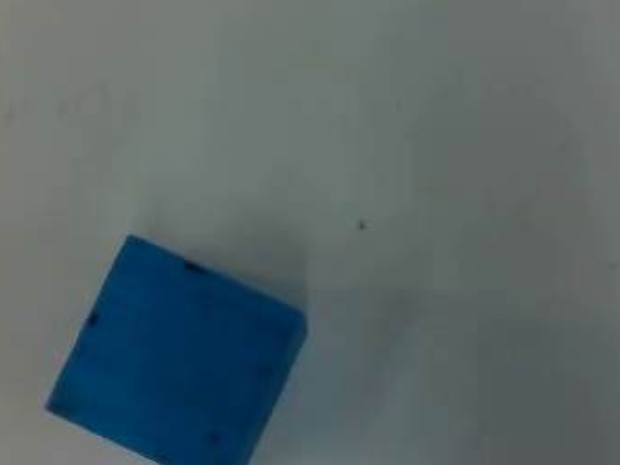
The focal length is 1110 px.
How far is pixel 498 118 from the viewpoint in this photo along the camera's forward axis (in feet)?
1.106

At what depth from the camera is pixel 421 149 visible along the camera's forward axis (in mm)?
337

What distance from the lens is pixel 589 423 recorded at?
1.051 ft

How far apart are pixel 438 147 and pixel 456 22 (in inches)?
1.55

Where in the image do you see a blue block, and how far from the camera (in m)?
(178, 365), 0.279 m

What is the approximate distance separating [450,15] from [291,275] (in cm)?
9.3

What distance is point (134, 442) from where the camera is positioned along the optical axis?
0.903ft

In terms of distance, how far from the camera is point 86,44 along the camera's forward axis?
1.140 ft

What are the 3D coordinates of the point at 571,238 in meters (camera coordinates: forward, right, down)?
(0.330, 0.077, 0.002)

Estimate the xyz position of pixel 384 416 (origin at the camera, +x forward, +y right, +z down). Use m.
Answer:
(0.323, 0.022, 0.054)

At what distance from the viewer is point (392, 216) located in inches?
13.13

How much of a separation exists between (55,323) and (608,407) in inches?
6.45

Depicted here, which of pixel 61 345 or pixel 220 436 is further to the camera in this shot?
pixel 61 345

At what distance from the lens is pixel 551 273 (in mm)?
328

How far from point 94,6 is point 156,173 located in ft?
0.187

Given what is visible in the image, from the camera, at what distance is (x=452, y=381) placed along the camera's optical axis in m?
0.324

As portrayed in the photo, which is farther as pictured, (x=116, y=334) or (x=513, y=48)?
(x=513, y=48)
